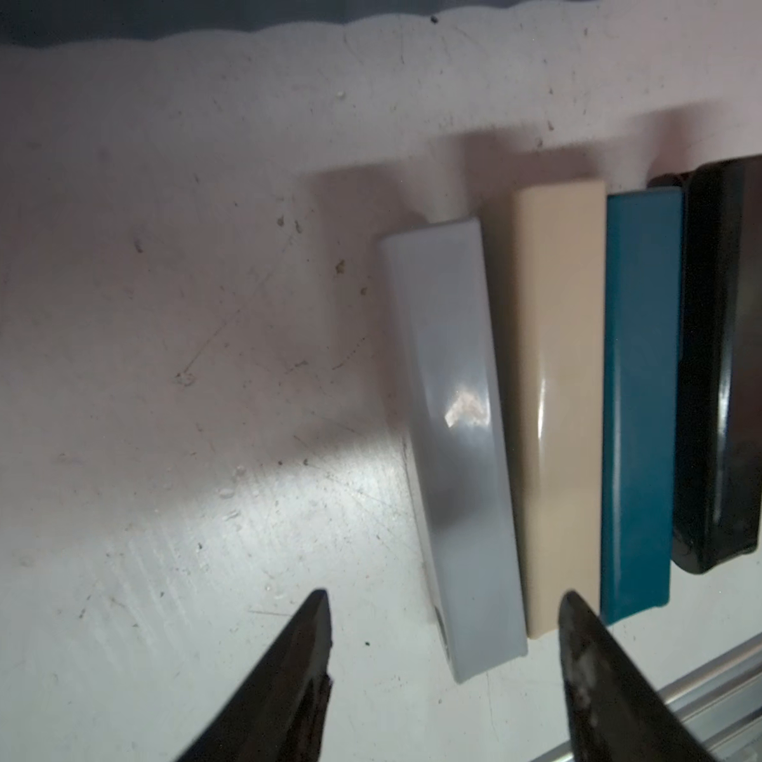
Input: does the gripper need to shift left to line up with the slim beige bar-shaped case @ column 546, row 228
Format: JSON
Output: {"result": false}
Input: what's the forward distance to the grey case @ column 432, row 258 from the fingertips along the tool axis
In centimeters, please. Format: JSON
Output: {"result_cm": 4.4}
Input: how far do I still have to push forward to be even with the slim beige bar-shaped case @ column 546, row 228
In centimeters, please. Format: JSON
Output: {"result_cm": 5.3}
